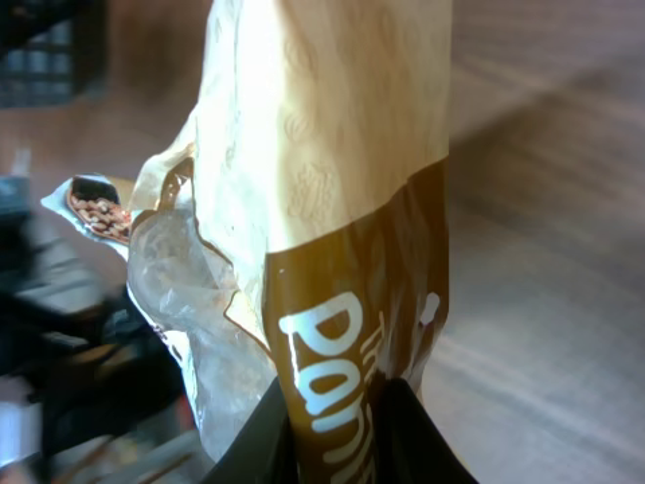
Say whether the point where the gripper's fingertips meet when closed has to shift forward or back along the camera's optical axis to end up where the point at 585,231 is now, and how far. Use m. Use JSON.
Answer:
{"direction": "forward", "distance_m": 0.124}

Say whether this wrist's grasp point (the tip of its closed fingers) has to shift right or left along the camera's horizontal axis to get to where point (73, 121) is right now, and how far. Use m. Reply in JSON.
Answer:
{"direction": "left", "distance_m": 0.358}

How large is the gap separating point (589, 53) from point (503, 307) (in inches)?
5.65

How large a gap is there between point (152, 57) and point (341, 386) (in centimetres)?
48.9

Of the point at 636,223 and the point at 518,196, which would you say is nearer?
the point at 636,223

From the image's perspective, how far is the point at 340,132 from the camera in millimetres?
65

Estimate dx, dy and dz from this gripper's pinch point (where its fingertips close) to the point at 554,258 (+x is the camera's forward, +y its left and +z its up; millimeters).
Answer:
(137, -122, 25)

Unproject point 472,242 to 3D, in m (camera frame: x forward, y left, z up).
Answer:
(0.263, -0.092, 0.000)

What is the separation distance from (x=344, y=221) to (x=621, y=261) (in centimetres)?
20.7

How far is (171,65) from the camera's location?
448 millimetres

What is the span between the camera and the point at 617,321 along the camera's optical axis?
0.216m

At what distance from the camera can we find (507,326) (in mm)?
256

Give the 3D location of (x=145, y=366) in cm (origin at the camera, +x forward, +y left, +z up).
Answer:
(52.2, 20.6, -14.6)

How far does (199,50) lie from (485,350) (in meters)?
0.358

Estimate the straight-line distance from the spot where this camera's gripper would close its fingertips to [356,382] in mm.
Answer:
27

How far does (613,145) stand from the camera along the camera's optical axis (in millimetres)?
204

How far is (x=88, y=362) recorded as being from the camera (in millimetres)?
502

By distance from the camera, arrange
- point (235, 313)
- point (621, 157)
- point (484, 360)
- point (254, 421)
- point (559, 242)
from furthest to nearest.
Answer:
1. point (484, 360)
2. point (559, 242)
3. point (621, 157)
4. point (235, 313)
5. point (254, 421)

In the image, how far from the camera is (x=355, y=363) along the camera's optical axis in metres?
0.070

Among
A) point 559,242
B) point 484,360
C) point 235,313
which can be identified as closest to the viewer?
point 235,313

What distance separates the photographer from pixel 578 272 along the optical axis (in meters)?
0.225

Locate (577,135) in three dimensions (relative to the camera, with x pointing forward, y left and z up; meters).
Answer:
(0.214, -0.130, 0.055)

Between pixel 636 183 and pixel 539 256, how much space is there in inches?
2.34

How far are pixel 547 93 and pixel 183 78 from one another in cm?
34.5

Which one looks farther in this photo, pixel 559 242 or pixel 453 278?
pixel 453 278

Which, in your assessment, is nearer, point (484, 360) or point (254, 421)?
point (254, 421)

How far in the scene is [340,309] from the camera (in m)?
0.067
